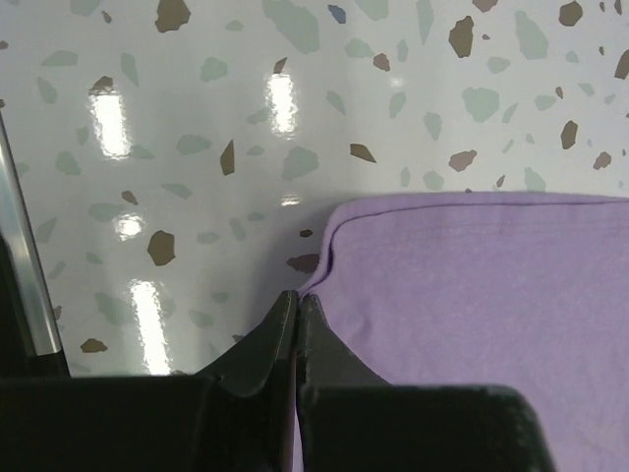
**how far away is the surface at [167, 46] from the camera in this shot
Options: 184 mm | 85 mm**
184 mm

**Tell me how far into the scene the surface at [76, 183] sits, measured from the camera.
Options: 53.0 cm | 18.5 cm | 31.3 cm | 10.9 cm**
18.5 cm

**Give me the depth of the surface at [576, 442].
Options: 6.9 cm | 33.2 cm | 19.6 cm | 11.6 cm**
33.2 cm

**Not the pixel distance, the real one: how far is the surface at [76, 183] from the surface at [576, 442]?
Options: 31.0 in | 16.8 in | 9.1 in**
16.8 in

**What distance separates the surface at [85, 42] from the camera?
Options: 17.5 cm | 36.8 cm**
17.5 cm

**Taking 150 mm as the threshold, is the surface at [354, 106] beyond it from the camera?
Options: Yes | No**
Yes

